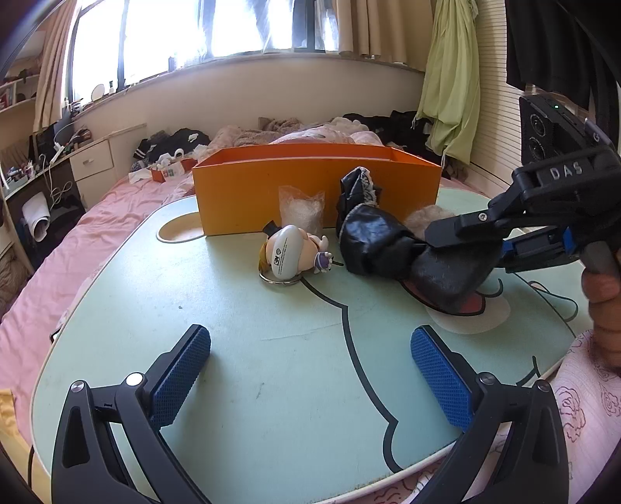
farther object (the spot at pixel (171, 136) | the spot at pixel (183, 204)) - The spot at pixel (171, 136).
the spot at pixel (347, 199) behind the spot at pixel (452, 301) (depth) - 5.1 centimeters.
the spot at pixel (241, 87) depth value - 107.2 centimeters.
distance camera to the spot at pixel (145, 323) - 12.8 centimeters.
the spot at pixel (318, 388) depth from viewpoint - 10.2 centimeters.
